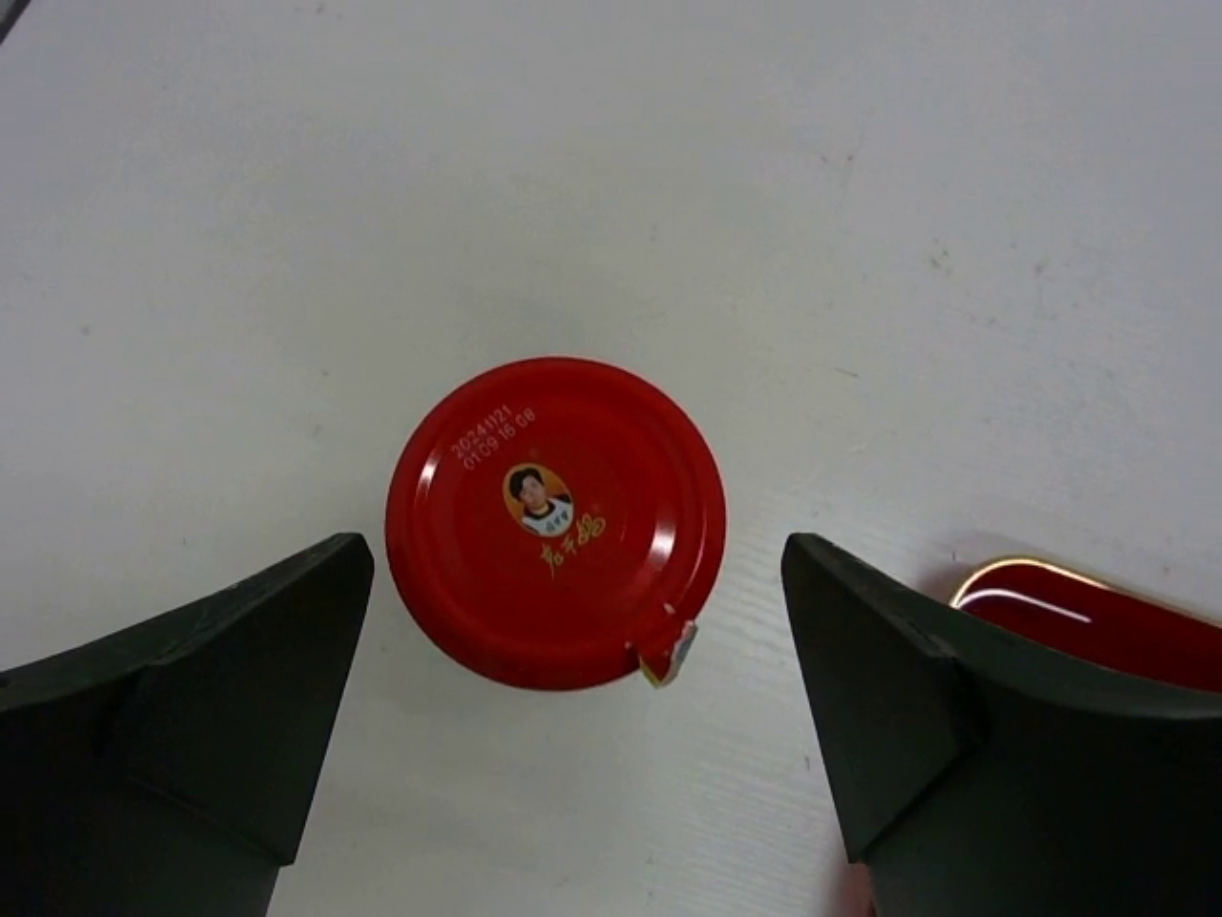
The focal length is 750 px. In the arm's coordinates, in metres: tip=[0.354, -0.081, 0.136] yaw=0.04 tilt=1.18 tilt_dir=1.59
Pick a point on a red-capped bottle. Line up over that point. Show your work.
Red-capped bottle: at (554, 518)
Spot straight below the gripper: (573, 552)
Error right in the picture ≈ -0.004 m
Error up in the picture ≈ 0.003 m
Picture right, in the arm's axes = (cos(yaw), sin(yaw)) = (cos(0.04), sin(0.04)) = (0.999, 0.040)
Picture up, in the arm's axes = (-sin(yaw), cos(yaw)) = (-0.040, 0.999)
Move = error right * picture right + error up * picture up = -0.004 * (0.999, 0.040) + 0.003 * (-0.040, 0.999) = (-0.004, 0.003) m
Target = tip + move = (0.354, -0.081) + (-0.004, 0.003) = (0.350, -0.078) m
Distance to move = sqrt((-0.004)^2 + 0.003^2) = 0.005 m
Lined up before the move (within 0.02 m)? 0.005 < 0.02, so yes
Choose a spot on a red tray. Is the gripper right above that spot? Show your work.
Red tray: at (1098, 621)
Spot straight below the gripper: (573, 552)
Error right in the picture ≈ 0.193 m
Error up in the picture ≈ -0.003 m
Picture right, in the arm's axes = (cos(yaw), sin(yaw)) = (cos(0.04), sin(0.04)) = (0.999, 0.040)
Picture up, in the arm's axes = (-sin(yaw), cos(yaw)) = (-0.040, 0.999)
Move = error right * picture right + error up * picture up = 0.193 * (0.999, 0.040) + (-0.003) * (-0.040, 0.999) = (0.193, 0.005) m
Target = tip + move = (0.354, -0.081) + (0.193, 0.005) = (0.547, -0.076) m
Distance to move = sqrt(0.193^2 + 0.005^2) = 0.193 m
Lined up (within 0.02 m)? 0.193 >= 0.02, so no
